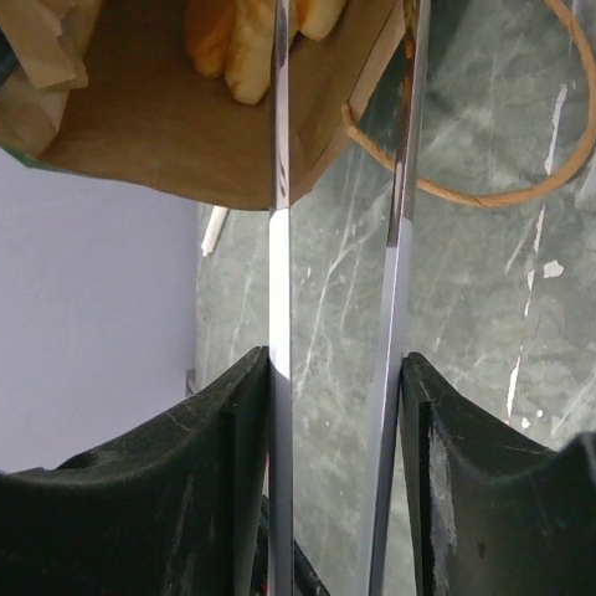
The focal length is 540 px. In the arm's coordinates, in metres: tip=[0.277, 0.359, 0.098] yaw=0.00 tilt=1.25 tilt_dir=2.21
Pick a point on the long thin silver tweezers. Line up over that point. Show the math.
Long thin silver tweezers: pixel (388, 384)
Going straight down, the gripper lands at: (558, 346)
Error right in the image: about 0.020 m (measured in the arm's xy plane; from this camera angle, the point appears left of the landing spot)
Error up in the image: about -0.003 m
Image right, in the arm's axes = (cos(yaw), sin(yaw)) = (cos(0.00), sin(0.00)) = (1.000, 0.000)
Image up, in the arm's axes = (-sin(yaw), cos(yaw)) = (0.000, 1.000)
Move = error right * image right + error up * image up = 0.020 * (1.000, 0.000) + (-0.003) * (0.000, 1.000) = (0.020, -0.003) m
Target = tip + move = (0.277, 0.359) + (0.020, -0.003) = (0.297, 0.356) m
Distance to move = sqrt(0.020^2 + (-0.003)^2) = 0.02022 m
Lined up already (within 0.02 m)? 0.02022 >= 0.02, so no
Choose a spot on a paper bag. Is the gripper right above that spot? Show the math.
Paper bag: pixel (154, 129)
Going straight down, the gripper lands at: (558, 346)
Error right in the image: about -0.162 m
Error up in the image: about 0.104 m
Image right, in the arm's axes = (cos(yaw), sin(yaw)) = (cos(0.00), sin(0.00)) = (1.000, 0.000)
Image up, in the arm's axes = (-sin(yaw), cos(yaw)) = (0.000, 1.000)
Move = error right * image right + error up * image up = -0.162 * (1.000, 0.000) + 0.104 * (0.000, 1.000) = (-0.162, 0.104) m
Target = tip + move = (0.277, 0.359) + (-0.162, 0.104) = (0.115, 0.463) m
Distance to move = sqrt((-0.162)^2 + 0.104^2) = 0.193 m
Lined up (within 0.02 m)? 0.193 >= 0.02, so no
